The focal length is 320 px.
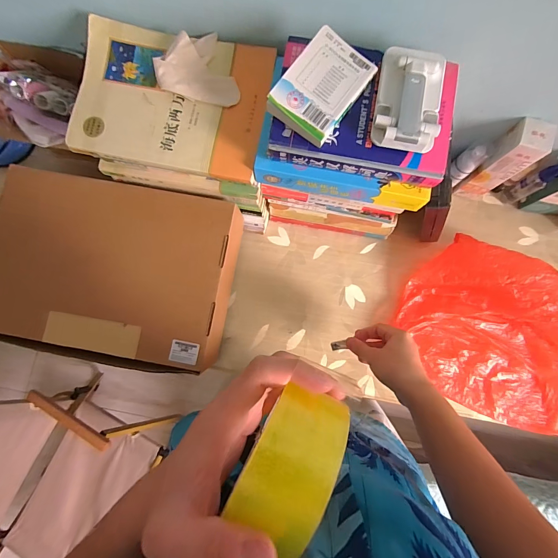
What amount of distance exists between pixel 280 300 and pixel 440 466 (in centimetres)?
33.8

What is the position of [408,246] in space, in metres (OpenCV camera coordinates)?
(0.247, -0.061, 0.601)

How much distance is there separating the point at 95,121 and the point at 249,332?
382mm

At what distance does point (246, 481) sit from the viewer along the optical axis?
0.161 m

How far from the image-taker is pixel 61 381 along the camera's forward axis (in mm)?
1384

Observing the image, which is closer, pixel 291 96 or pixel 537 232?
pixel 291 96

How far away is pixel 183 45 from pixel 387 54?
9.43 inches

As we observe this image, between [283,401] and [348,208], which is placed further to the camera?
[348,208]

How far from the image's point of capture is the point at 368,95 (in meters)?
0.341

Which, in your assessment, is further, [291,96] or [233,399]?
[291,96]

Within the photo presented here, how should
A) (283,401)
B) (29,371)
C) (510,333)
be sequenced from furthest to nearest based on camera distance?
(29,371)
(510,333)
(283,401)

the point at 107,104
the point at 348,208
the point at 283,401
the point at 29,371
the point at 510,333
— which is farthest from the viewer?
the point at 29,371

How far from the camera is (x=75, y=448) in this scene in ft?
3.415

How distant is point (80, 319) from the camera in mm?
492

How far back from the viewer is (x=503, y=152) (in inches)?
18.25

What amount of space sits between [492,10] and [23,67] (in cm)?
112.3

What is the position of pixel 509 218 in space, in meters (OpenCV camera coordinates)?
(0.440, -0.116, 0.600)

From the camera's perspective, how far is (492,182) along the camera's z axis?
1.733 feet

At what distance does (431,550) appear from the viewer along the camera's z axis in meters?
0.189

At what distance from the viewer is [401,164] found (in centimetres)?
33.6

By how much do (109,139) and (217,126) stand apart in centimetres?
13.4

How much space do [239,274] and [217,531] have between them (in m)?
0.457

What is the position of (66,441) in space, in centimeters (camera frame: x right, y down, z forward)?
(-66.6, 51.0, 102.3)
